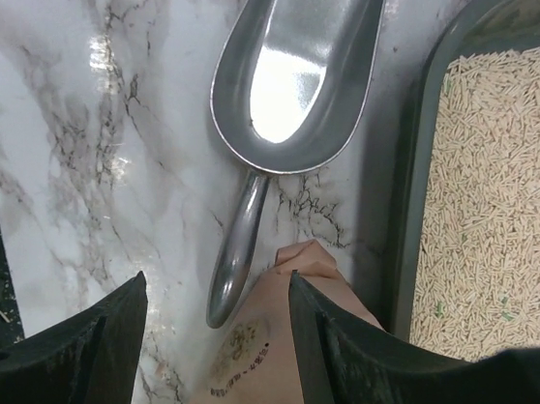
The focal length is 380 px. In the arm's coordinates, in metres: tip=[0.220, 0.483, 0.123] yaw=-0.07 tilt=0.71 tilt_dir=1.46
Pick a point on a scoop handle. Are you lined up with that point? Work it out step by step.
Scoop handle: pixel (235, 246)
Where the gripper would land if lowered straight down: (218, 250)
Offset right in the image ≈ 0.010 m
Offset up in the image ≈ 0.003 m
Image right, in the arm's axes = (cos(yaw), sin(yaw)) = (cos(-0.07), sin(-0.07)) = (0.998, -0.070)
Image up, in the arm's axes = (-sin(yaw), cos(yaw)) = (0.070, 0.998)
Move = offset right * image right + offset up * image up = 0.010 * (0.998, -0.070) + 0.003 * (0.070, 0.998) = (0.010, 0.002) m
Goal = tip + move = (0.220, 0.483) + (0.010, 0.002) = (0.230, 0.485) m
Distance to move = sqrt(0.010^2 + 0.002^2) = 0.010 m
Lined up (within 0.02 m)? 0.010 < 0.02, so yes
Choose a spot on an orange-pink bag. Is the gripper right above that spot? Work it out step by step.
Orange-pink bag: pixel (279, 387)
Where the gripper would land if lowered straight down: (218, 250)
Offset right in the image ≈ 0.027 m
Offset up in the image ≈ -0.051 m
Image right, in the arm's axes = (cos(yaw), sin(yaw)) = (cos(-0.07), sin(-0.07)) = (0.998, -0.070)
Image up, in the arm's axes = (-sin(yaw), cos(yaw)) = (0.070, 0.998)
Move = offset right * image right + offset up * image up = 0.027 * (0.998, -0.070) + (-0.051) * (0.070, 0.998) = (0.023, -0.053) m
Goal = tip + move = (0.220, 0.483) + (0.023, -0.053) = (0.243, 0.430) m
Distance to move = sqrt(0.023^2 + (-0.053)^2) = 0.058 m
Lined up (within 0.02 m)? 0.058 >= 0.02, so no
